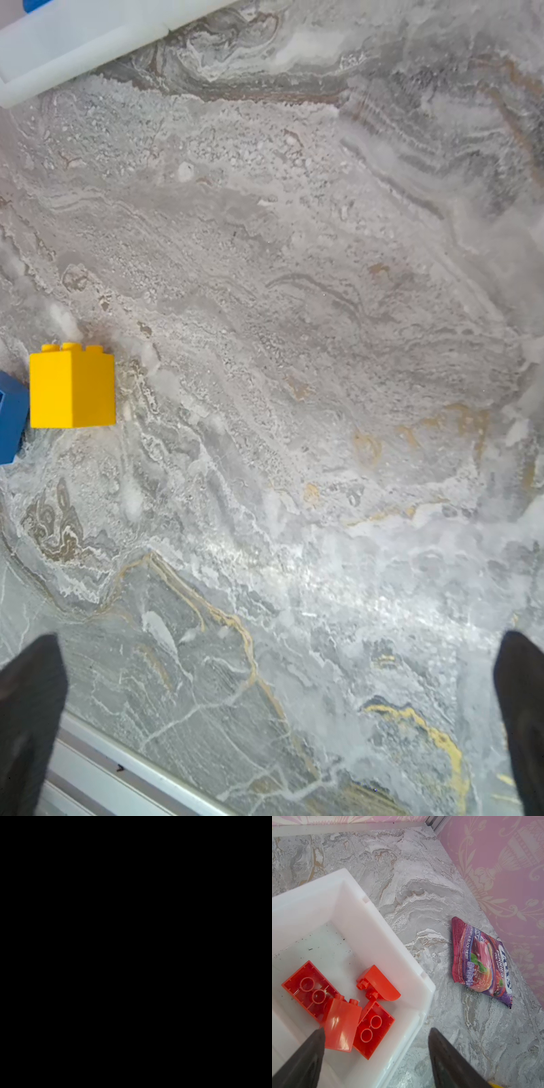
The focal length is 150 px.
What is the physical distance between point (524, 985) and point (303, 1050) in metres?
0.49

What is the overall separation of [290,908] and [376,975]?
0.344 ft

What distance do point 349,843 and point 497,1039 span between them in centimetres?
42.0

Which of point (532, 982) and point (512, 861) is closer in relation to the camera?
point (512, 861)

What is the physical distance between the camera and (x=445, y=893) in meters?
0.37

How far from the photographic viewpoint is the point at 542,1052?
38.9 centimetres

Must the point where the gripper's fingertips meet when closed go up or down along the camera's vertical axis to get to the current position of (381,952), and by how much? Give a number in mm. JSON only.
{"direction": "up", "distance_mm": 49}

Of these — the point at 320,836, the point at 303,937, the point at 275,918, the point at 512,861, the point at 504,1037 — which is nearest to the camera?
the point at 275,918

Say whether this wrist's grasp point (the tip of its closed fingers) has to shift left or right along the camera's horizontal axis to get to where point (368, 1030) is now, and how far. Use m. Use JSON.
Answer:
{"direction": "left", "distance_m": 0.023}

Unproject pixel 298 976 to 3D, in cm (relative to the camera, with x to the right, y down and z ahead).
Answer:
(-10.4, 2.2, 12.8)

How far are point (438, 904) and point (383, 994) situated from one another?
235mm

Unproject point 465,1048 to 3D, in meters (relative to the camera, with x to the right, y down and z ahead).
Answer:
(0.087, 0.144, 0.269)

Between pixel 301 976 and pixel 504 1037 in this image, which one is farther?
pixel 504 1037

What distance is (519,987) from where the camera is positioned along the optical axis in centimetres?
42.0

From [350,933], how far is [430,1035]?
134 mm

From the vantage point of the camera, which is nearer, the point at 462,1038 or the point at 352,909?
the point at 352,909

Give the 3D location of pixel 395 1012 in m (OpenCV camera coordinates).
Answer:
(-0.017, 0.073, 0.199)

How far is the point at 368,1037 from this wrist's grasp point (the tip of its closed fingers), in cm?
7.9

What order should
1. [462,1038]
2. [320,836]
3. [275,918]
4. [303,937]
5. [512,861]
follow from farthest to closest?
1. [512,861]
2. [462,1038]
3. [320,836]
4. [303,937]
5. [275,918]

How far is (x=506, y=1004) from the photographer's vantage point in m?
0.35

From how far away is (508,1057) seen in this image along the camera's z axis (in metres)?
0.32

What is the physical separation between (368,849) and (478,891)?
0.35 metres

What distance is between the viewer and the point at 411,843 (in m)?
0.35

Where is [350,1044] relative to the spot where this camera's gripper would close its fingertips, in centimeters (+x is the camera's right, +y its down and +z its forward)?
(-3.3, 3.1, 4.1)

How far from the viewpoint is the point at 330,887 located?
0.12 metres

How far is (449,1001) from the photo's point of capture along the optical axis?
277mm

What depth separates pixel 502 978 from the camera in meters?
0.33
